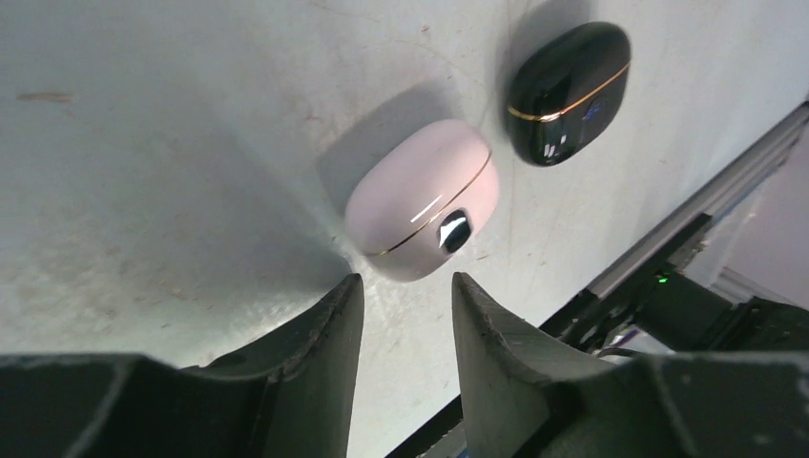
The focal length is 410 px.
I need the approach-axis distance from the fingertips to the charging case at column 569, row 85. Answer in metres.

0.042

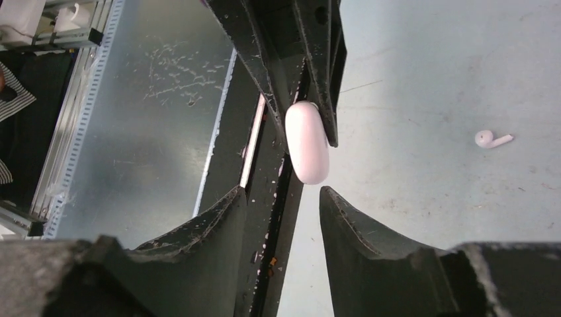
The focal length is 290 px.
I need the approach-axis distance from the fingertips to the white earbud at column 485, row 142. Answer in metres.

0.108

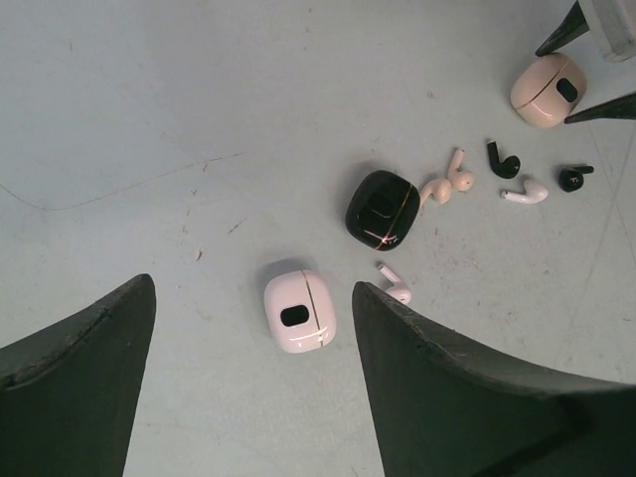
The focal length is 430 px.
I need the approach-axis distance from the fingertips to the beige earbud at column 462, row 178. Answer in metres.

0.151

